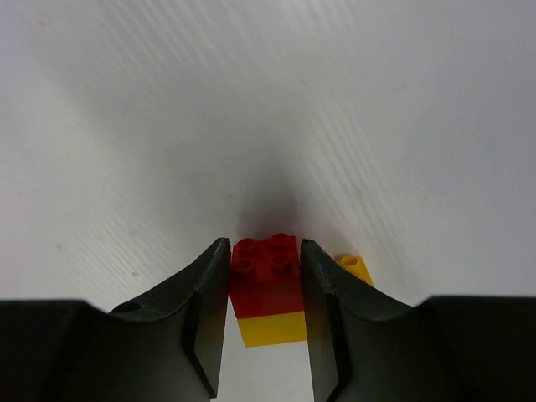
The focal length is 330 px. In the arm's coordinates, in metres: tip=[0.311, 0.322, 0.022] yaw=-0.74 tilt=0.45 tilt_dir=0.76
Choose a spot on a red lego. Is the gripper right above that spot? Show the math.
Red lego: at (265, 286)
Where the gripper would land: (265, 245)
Gap right in the picture ≈ -0.001 m
Gap up in the picture ≈ -0.003 m
Picture right, in the arm's axes = (cos(yaw), sin(yaw)) = (cos(-0.74), sin(-0.74)) = (0.738, -0.674)
Picture up, in the arm's axes = (-sin(yaw), cos(yaw)) = (0.674, 0.738)
Move = gap right · picture right + gap up · picture up = -0.001 · (0.738, -0.674) + (-0.003) · (0.674, 0.738) = (-0.003, -0.002) m
Target = tip + move = (0.311, 0.322) + (-0.003, -0.002) = (0.308, 0.320) m
Distance to move = √((-0.003)² + (-0.002)²) = 0.004 m
Lined up (within 0.02 m)? 0.004 < 0.02, so yes
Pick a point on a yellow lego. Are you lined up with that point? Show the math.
Yellow lego: at (278, 328)
Where the gripper would land: (265, 245)
Gap right in the picture ≈ 0.004 m
Gap up in the picture ≈ -0.027 m
Picture right, in the arm's axes = (cos(yaw), sin(yaw)) = (cos(-0.74), sin(-0.74)) = (0.738, -0.674)
Picture up, in the arm's axes = (-sin(yaw), cos(yaw)) = (0.674, 0.738)
Move = gap right · picture right + gap up · picture up = 0.004 · (0.738, -0.674) + (-0.027) · (0.674, 0.738) = (-0.015, -0.023) m
Target = tip + move = (0.311, 0.322) + (-0.015, -0.023) = (0.296, 0.299) m
Distance to move = √((-0.015)² + (-0.023)²) = 0.027 m
Lined up (within 0.02 m)? 0.027 ≥ 0.02, so no
